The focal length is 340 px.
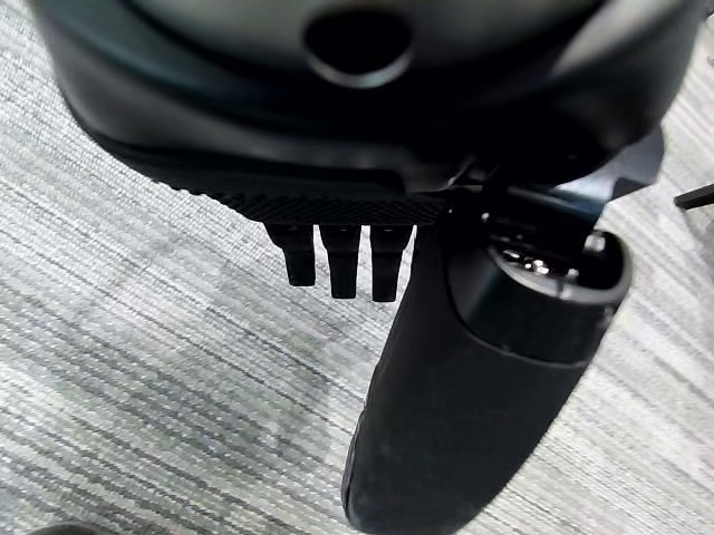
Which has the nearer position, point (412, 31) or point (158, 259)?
point (412, 31)

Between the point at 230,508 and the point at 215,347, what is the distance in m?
0.10

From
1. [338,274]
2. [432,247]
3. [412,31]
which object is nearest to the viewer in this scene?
[412,31]

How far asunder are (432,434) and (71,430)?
0.22 meters

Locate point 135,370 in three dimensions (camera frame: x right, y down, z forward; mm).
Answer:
(-142, 54, 201)

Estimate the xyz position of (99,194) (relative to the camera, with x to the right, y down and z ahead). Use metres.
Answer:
(-0.175, -0.055, 0.215)

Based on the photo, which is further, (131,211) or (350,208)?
(131,211)

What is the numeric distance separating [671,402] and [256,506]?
39.9cm

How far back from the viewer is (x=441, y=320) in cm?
6.1

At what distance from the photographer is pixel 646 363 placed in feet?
1.12

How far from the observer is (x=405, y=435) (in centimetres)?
7.2

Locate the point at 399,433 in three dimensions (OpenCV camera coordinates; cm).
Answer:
(0.6, 3.3, 7.3)

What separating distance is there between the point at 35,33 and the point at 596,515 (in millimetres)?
557

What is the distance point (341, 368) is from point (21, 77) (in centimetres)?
28.4

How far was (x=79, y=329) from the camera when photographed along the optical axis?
0.643ft

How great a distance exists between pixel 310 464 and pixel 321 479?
0.042 feet

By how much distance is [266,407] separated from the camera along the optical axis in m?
0.22

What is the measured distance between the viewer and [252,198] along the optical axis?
0.07 metres

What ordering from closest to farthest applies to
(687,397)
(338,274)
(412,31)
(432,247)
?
(412,31), (432,247), (338,274), (687,397)

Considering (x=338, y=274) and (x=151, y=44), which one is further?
(x=338, y=274)

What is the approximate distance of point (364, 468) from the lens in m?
0.08

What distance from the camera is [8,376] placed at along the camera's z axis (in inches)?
7.04

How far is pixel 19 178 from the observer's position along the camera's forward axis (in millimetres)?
201
